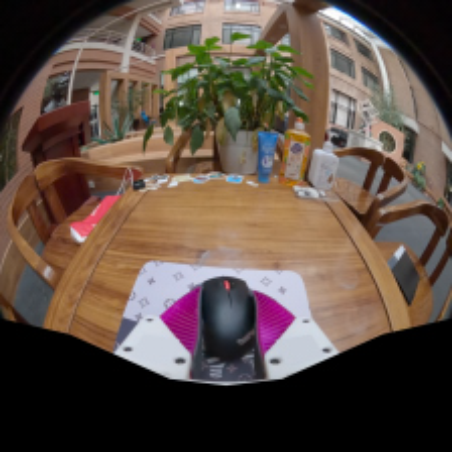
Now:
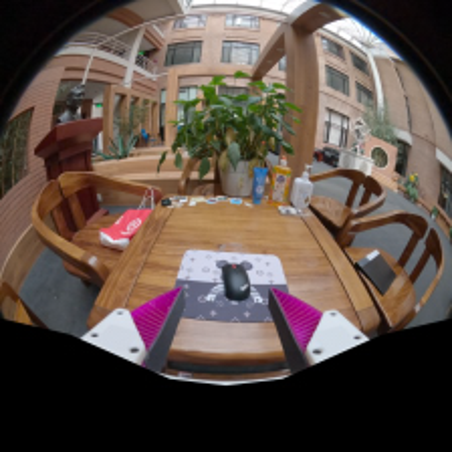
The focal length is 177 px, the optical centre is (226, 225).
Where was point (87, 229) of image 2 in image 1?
[66, 222]
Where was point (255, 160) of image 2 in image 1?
[259, 130]
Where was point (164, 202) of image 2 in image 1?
[136, 184]
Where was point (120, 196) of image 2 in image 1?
[111, 180]
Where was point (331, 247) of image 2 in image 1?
[371, 250]
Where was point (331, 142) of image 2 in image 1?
[338, 123]
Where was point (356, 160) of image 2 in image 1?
[365, 142]
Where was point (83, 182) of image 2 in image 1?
[61, 170]
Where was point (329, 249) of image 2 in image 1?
[369, 254]
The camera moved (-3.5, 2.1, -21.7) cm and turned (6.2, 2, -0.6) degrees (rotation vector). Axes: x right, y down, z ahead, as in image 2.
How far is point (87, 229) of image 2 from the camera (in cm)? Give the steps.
Same point in image 1: (66, 222)
Lens distortion: too large to triangulate
Estimated depth ≈ 81.1 cm
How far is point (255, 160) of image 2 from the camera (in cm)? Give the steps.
Same point in image 1: (259, 130)
Lens distortion: too large to triangulate
Estimated depth ≈ 109.3 cm
